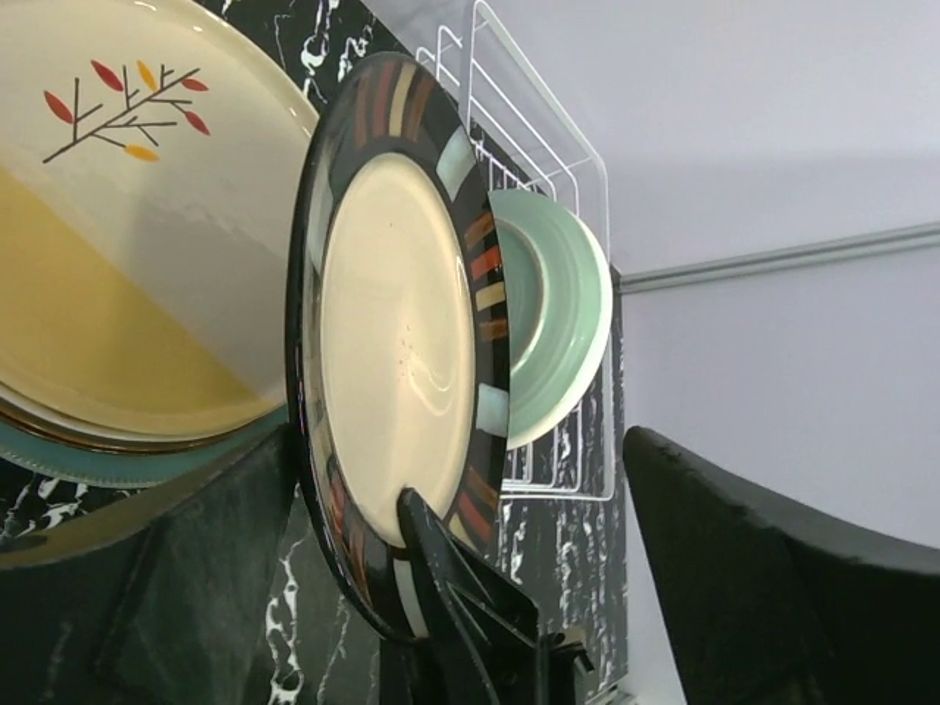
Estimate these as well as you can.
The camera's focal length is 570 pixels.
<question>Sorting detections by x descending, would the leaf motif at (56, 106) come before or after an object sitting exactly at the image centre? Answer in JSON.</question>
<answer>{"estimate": "after"}</answer>
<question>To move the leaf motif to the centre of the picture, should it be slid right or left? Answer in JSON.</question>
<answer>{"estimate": "right"}</answer>
